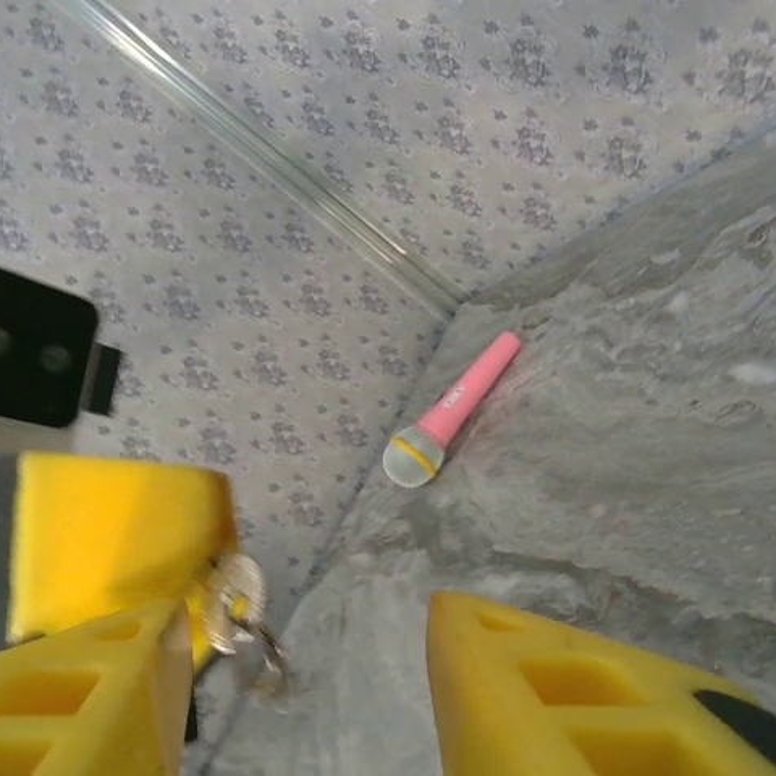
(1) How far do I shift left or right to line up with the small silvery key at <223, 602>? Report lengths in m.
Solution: left by 0.016
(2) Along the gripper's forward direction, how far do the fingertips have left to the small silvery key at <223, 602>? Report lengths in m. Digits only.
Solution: 0.022
